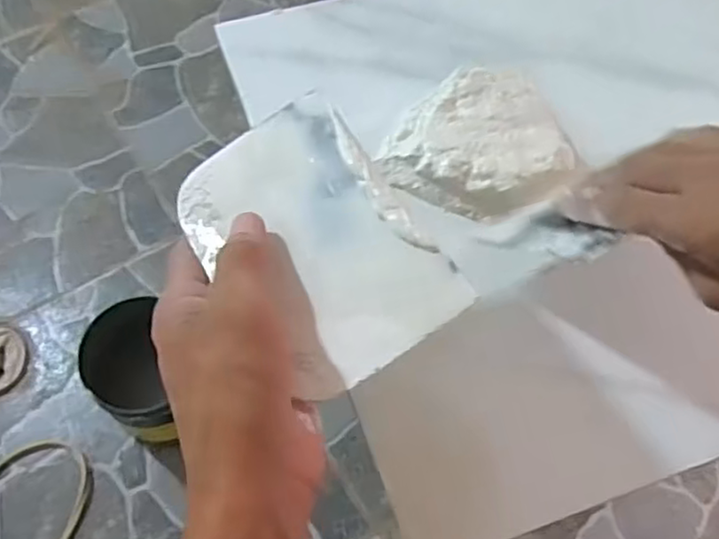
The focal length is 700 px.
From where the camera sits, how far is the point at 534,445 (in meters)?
0.38

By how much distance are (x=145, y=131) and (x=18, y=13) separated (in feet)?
0.94

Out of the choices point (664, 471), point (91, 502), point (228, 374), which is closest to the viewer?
point (228, 374)

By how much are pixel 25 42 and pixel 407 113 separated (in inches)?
27.19

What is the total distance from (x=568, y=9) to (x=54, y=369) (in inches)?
23.20

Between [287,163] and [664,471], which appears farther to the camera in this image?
[664,471]

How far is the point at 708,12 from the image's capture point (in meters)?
0.54

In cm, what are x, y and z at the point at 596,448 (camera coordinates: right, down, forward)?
(12.9, 9.8, 38.2)

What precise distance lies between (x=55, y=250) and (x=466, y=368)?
56.1cm

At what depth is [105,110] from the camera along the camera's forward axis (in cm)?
86.2

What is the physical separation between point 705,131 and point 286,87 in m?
0.26

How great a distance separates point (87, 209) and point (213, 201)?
0.52m

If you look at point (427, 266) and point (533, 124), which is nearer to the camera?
point (427, 266)

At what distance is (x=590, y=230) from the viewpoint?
0.35 meters

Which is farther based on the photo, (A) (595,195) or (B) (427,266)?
(A) (595,195)

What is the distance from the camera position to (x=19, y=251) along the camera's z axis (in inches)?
30.41

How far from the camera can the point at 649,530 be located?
666 mm

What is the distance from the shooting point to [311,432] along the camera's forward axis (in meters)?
0.29

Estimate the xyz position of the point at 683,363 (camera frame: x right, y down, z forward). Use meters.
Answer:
(0.196, 0.057, 0.425)

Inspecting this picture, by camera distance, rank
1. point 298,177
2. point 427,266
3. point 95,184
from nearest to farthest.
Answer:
1. point 427,266
2. point 298,177
3. point 95,184

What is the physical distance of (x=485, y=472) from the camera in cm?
37.3

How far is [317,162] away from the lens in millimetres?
334

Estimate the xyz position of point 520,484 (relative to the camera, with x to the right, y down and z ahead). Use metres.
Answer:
(0.086, 0.115, 0.372)
